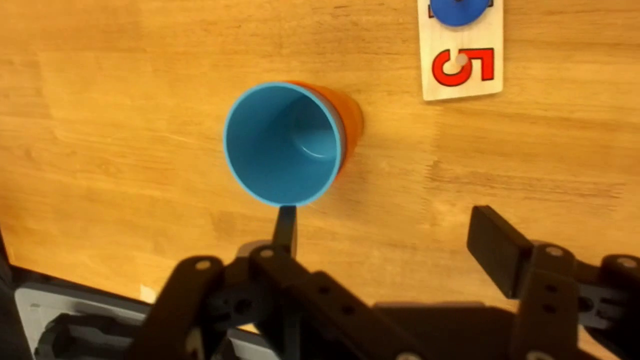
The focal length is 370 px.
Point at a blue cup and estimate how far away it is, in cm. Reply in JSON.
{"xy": [283, 141], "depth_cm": 30.1}
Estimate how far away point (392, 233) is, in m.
0.326
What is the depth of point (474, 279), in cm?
31.3
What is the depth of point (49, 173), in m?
0.458
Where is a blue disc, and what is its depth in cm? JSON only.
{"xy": [452, 18], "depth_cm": 24.6}
